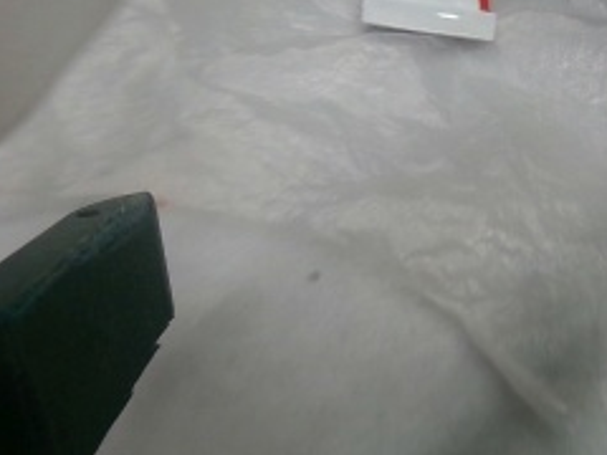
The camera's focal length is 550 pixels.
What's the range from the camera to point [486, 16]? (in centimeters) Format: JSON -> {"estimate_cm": 14.0}
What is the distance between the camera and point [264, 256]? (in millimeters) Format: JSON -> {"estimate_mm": 115}
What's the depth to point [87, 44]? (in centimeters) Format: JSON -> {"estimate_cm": 14.1}
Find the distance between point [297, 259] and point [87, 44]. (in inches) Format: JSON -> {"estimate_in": 2.9}
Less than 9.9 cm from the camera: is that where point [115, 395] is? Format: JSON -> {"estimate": true}
